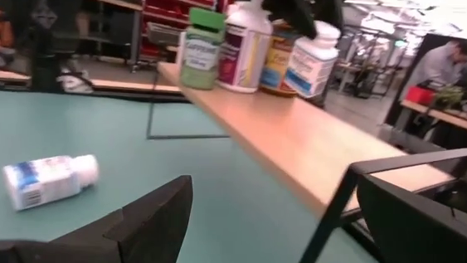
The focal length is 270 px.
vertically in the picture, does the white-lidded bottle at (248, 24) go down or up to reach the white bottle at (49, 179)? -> Down.
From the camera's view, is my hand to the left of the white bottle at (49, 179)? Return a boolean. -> False
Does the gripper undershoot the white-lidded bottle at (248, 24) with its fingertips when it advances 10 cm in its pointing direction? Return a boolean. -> True
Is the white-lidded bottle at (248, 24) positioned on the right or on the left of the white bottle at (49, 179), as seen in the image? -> Right.
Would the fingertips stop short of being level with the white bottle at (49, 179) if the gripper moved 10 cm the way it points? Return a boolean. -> True
